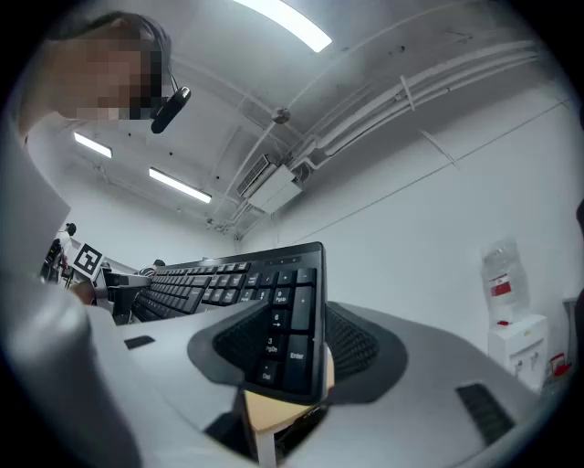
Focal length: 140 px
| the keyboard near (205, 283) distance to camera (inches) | 5.0 |
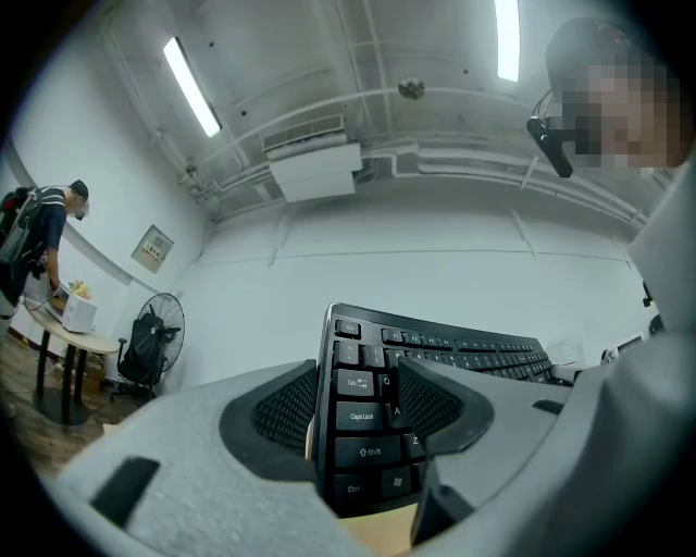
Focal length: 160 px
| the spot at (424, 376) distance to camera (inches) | 2.6 |
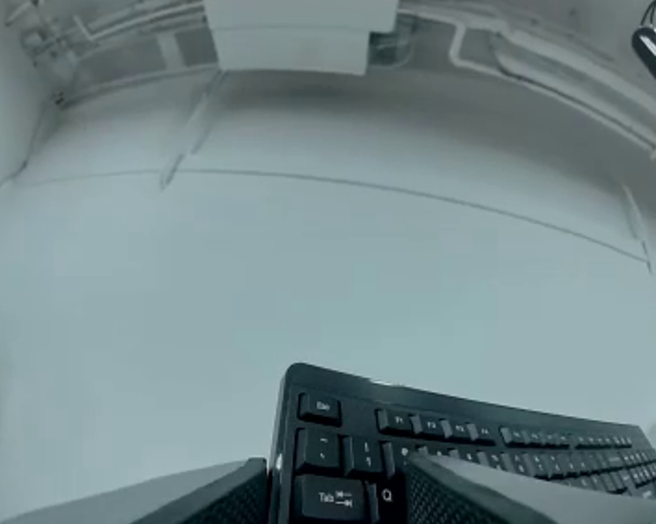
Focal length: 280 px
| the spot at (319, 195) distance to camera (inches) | 50.2 |
